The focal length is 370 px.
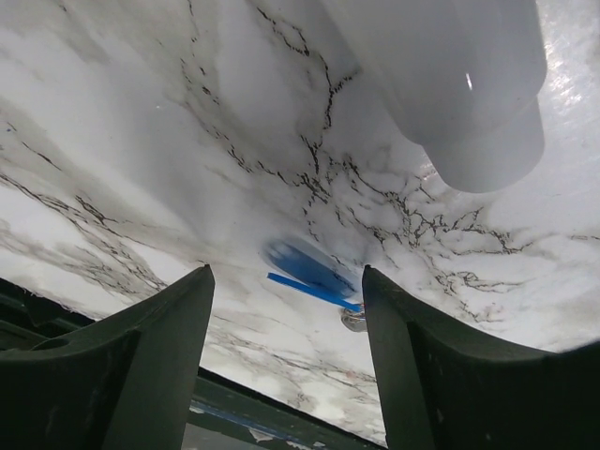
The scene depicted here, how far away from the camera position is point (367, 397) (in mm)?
282

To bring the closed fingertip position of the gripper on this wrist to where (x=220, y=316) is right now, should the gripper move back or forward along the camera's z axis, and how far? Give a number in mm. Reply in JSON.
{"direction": "forward", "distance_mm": 56}

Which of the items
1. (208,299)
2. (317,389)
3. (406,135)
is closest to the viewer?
(406,135)

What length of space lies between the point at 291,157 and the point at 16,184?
0.110 meters

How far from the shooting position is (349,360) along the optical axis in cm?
23.3

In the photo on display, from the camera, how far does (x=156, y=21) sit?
0.297ft

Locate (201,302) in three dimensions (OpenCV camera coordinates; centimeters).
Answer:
(-3.6, 2.6, 13.1)

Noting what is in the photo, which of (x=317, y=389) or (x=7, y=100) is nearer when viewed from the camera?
(x=7, y=100)

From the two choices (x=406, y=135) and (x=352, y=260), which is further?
(x=352, y=260)

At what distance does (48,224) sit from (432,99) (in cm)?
16.4

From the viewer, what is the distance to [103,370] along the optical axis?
0.223ft

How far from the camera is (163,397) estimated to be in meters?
0.096

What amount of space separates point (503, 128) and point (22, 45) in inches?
4.84

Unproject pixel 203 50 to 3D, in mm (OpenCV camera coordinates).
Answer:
(-26, -47, 95)

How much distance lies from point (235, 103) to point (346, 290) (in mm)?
101

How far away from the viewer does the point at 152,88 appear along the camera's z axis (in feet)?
0.342

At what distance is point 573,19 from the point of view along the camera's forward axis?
81mm

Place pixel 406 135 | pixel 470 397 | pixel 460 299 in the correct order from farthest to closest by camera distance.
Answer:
pixel 460 299 > pixel 406 135 > pixel 470 397

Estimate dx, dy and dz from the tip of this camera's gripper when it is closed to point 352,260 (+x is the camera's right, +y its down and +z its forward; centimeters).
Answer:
(2.7, -0.6, 0.5)

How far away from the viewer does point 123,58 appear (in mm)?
99

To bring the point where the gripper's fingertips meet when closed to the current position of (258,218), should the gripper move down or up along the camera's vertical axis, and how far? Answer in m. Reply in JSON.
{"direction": "up", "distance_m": 0.023}

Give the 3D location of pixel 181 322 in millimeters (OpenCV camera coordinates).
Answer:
(-36, 28, 110)

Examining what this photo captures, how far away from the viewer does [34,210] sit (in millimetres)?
152

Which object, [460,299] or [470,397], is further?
[460,299]

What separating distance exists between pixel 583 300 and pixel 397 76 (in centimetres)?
15.1

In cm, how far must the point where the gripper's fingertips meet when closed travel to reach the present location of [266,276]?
2.4

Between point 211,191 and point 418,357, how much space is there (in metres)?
0.090
